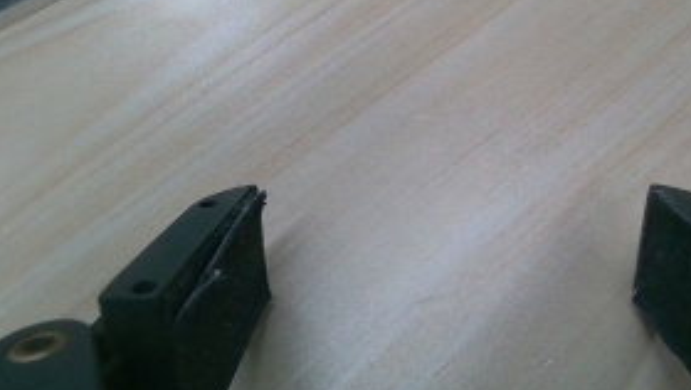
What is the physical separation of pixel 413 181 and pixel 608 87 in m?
0.06

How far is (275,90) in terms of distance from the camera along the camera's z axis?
0.435 ft

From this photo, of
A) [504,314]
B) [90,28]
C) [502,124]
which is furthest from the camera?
[90,28]

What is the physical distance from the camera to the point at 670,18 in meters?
0.14

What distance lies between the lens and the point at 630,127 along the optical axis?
0.394 ft

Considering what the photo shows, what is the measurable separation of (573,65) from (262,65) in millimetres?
79

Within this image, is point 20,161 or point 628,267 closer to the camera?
point 628,267

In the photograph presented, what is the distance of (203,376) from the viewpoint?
7.1 cm

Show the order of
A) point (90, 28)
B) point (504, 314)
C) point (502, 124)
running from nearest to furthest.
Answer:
point (504, 314) < point (502, 124) < point (90, 28)

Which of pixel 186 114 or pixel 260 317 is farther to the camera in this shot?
pixel 186 114

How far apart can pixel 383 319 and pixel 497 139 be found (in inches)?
1.94

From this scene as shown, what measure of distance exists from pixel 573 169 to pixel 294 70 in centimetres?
7.1

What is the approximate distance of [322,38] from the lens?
140 mm

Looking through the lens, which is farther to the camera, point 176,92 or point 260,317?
point 176,92

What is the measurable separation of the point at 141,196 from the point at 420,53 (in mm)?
74

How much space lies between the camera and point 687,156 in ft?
0.38

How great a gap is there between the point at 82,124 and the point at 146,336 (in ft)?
0.28

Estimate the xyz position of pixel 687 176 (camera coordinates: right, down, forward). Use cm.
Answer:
(7.7, -0.4, 11.3)

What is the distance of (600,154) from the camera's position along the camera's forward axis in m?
0.12

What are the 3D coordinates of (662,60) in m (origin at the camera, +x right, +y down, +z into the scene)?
(0.081, -0.035, 0.128)

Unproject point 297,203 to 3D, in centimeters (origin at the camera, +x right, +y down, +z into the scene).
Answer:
(-1.0, 0.2, 11.8)

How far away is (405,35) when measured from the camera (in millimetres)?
138

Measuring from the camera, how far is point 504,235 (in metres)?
0.11
